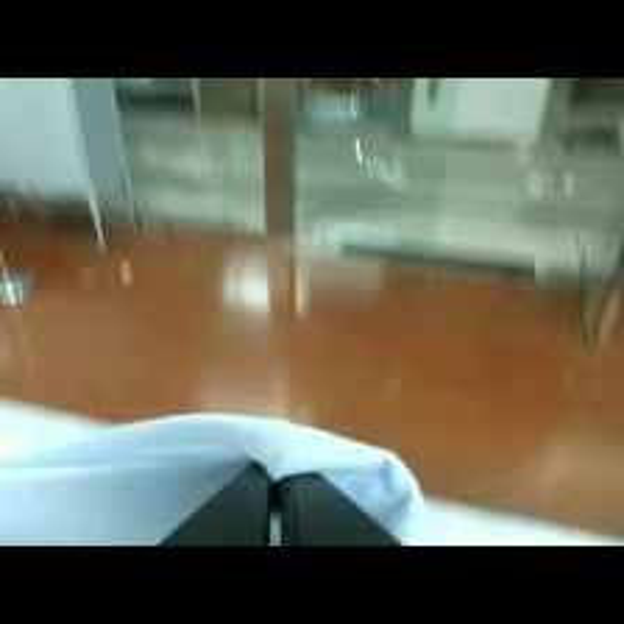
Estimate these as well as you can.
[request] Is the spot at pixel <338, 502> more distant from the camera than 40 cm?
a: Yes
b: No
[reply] b
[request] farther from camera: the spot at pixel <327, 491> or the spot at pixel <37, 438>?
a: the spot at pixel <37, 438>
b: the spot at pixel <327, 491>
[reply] a
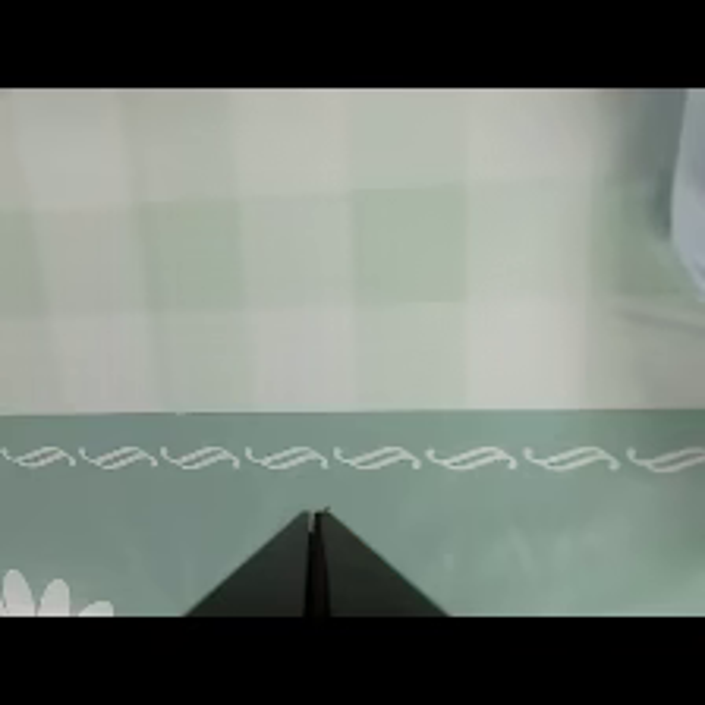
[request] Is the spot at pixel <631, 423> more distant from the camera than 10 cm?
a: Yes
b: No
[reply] a
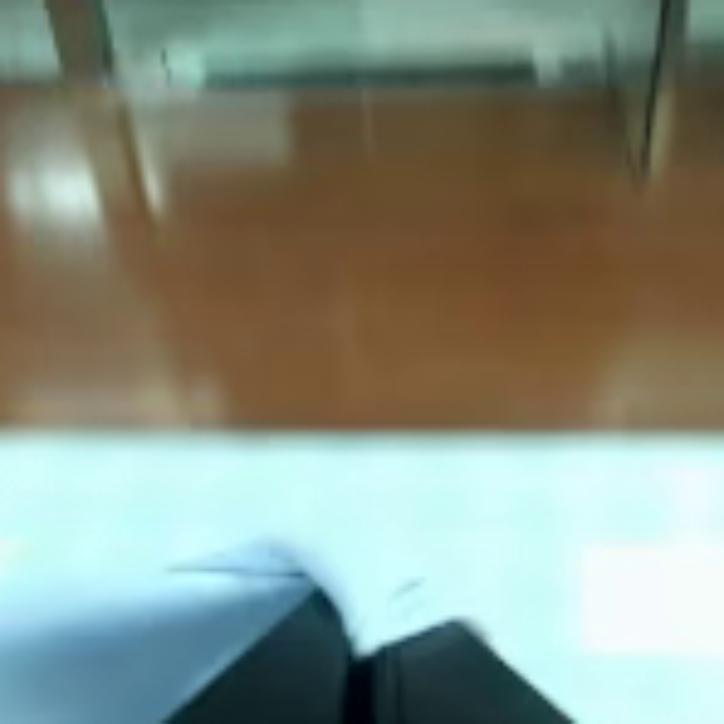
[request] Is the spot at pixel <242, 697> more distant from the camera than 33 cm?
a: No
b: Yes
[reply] a
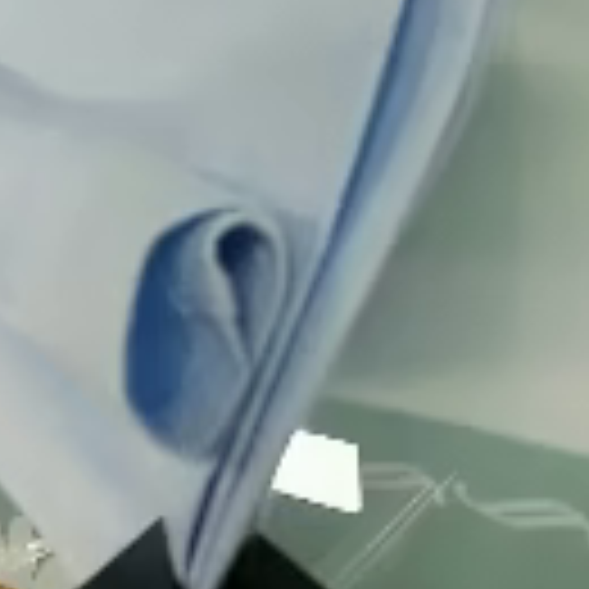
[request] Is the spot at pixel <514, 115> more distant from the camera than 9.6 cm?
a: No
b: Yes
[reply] b
